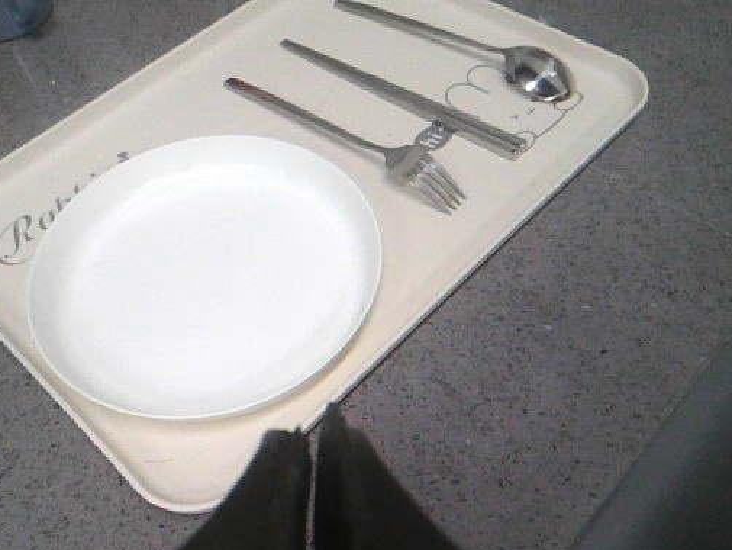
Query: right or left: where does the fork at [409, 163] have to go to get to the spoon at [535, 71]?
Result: right
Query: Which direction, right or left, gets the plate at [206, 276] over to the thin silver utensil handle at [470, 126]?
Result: right
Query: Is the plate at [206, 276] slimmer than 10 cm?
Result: Nope
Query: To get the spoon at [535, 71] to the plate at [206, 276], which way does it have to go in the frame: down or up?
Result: down
